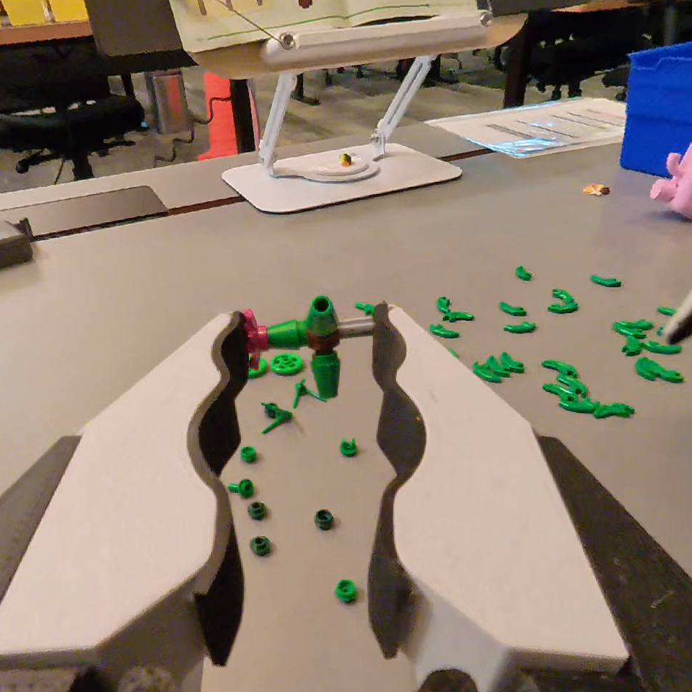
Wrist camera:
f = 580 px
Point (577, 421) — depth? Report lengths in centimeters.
28.7 centimeters
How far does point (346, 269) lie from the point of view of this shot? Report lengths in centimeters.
43.7 centimeters
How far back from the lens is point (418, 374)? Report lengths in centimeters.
11.0 centimeters
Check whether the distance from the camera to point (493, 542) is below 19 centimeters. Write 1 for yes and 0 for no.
1
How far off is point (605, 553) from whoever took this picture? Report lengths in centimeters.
7.6 centimeters
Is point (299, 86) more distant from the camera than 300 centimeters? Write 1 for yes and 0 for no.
1
